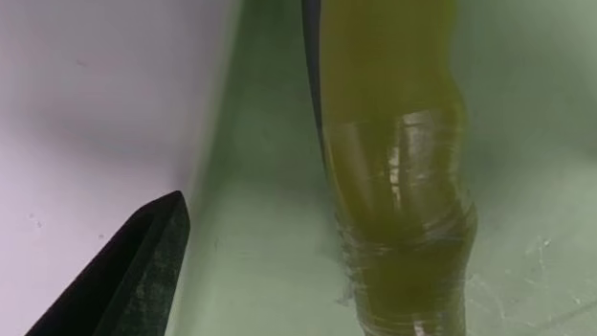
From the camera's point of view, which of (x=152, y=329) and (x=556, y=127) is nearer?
(x=152, y=329)

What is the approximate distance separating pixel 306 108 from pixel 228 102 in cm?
1.8

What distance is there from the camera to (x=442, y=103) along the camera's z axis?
0.12m

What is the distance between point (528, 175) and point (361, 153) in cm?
4.9

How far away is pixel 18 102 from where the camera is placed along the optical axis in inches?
5.99

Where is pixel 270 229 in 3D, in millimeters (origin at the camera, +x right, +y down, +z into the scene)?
(-6, 15, 151)

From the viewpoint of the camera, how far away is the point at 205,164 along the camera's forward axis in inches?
5.94

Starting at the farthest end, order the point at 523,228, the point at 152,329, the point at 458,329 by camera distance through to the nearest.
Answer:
1. the point at 523,228
2. the point at 458,329
3. the point at 152,329

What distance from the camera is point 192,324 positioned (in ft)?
0.53

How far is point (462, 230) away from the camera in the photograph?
0.12 m

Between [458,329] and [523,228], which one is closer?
[458,329]

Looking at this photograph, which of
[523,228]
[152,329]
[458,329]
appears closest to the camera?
[152,329]

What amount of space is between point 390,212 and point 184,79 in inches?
2.34

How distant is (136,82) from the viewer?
14.8cm

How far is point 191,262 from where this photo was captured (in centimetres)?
15.6

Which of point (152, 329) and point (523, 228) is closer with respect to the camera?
point (152, 329)

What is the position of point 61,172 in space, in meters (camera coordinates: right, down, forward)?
(-0.056, 0.002, 0.155)

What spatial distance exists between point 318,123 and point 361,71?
0.058 ft

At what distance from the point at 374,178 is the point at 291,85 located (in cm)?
3.6

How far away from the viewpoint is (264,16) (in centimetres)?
14.0

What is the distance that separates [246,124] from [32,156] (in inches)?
2.07

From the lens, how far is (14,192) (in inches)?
6.22

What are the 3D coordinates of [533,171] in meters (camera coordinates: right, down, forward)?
(0.055, 0.001, 0.141)
